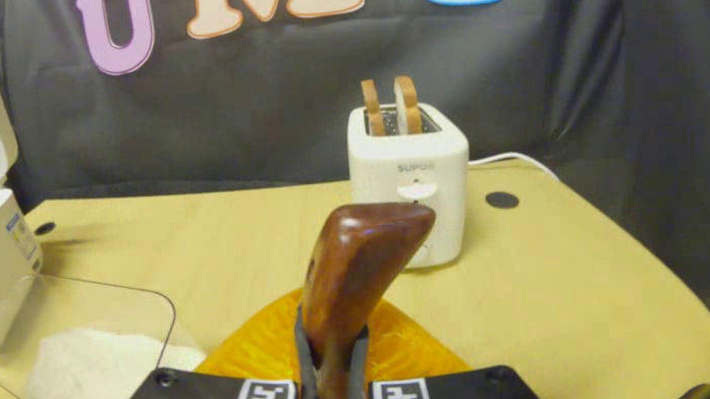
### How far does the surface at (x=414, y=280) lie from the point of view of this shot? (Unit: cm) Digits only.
35.7

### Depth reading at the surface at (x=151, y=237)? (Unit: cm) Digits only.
43.7

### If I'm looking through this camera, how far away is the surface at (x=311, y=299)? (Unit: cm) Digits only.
9.6

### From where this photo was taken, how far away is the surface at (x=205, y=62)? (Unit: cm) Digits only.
54.1

